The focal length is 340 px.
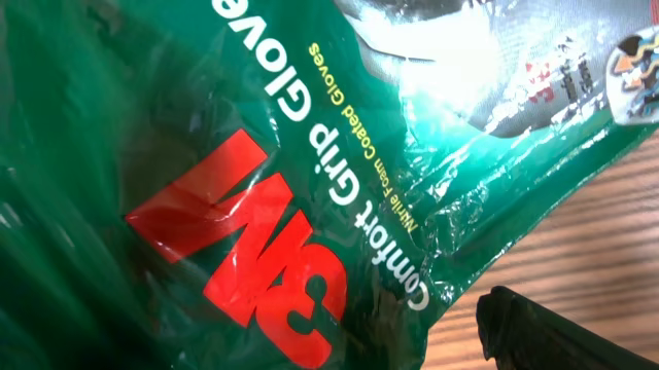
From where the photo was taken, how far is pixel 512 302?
0.277 ft

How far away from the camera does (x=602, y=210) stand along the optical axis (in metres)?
0.153

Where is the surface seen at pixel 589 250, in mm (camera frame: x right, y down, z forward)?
(124, 31, 158)

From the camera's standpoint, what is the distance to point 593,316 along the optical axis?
0.167 meters

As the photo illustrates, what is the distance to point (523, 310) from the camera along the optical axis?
0.261 ft

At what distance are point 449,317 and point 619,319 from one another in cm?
8.4

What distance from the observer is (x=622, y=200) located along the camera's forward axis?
0.496 ft

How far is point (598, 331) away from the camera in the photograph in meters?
0.169

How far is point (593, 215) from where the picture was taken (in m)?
0.154

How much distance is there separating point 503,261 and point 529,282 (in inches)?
0.70

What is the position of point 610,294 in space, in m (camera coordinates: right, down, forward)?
(0.138, 0.054, 0.163)

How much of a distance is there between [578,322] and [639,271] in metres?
0.037

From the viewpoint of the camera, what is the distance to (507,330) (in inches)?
3.41

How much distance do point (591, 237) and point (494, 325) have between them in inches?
3.95

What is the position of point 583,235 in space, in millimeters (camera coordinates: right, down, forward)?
(120, 24, 157)

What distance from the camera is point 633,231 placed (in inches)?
6.08
